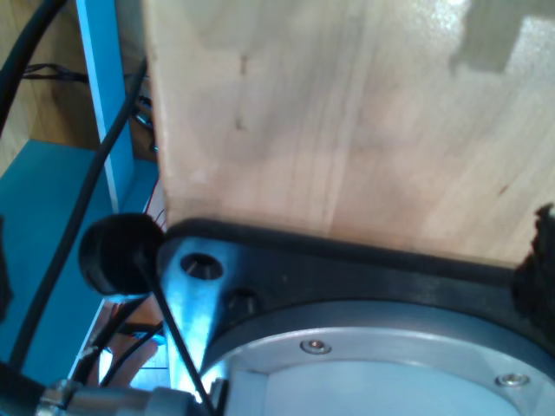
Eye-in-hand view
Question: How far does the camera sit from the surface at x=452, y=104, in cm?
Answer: 10.4 cm.

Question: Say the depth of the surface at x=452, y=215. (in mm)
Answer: 125 mm.

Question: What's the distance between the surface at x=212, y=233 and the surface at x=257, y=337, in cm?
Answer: 3.6 cm.

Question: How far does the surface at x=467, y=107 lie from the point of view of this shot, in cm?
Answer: 10.4 cm.

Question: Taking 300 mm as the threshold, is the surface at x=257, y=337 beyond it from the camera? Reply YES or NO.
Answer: NO.

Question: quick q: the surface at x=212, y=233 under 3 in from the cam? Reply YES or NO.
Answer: NO.

